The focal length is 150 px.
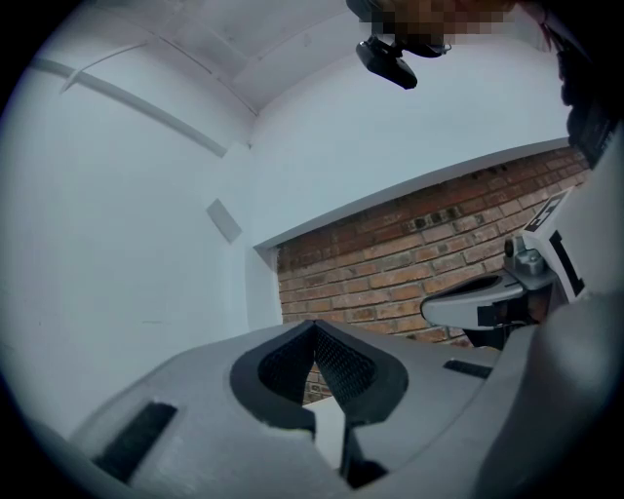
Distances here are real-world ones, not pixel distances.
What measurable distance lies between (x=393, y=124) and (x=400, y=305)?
730 mm

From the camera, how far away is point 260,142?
0.987 meters

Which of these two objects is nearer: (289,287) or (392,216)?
(392,216)

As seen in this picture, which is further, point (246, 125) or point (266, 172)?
point (246, 125)

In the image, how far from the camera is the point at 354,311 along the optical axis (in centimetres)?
55.1

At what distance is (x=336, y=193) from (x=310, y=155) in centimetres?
29.7

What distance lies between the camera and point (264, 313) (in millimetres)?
669

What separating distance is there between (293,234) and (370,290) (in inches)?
16.23

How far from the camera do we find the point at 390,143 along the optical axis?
1.492 feet

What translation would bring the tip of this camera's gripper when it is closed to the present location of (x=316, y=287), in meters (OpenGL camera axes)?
(0.014, -0.121, -0.554)

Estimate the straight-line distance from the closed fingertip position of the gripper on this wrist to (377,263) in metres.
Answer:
0.501

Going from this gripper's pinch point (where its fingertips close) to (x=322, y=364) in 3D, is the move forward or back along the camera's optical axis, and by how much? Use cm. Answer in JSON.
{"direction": "back", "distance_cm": 2.1}

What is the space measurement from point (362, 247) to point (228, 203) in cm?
67.8

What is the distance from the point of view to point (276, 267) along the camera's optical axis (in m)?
0.815

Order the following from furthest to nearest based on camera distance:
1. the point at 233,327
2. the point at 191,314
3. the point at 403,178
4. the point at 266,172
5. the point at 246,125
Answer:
the point at 246,125 → the point at 266,172 → the point at 233,327 → the point at 191,314 → the point at 403,178

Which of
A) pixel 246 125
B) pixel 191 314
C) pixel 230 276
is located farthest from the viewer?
pixel 246 125

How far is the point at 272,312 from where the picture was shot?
0.710 meters

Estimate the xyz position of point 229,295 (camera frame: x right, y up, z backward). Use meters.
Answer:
(-0.414, -0.236, -0.669)

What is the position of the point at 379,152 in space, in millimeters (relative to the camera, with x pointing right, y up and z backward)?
(259, 370, -472)

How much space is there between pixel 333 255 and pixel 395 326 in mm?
380

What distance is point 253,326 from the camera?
23.46 inches

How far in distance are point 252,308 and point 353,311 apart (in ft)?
1.464

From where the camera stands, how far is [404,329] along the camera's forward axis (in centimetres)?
43.8

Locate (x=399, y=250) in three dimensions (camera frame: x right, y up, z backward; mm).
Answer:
(332, -7, -509)

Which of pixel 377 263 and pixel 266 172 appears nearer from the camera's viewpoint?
pixel 377 263

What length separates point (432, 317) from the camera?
4.71 inches

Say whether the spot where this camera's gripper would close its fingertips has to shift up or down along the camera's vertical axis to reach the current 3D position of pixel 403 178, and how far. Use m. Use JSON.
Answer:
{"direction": "up", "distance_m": 0.288}
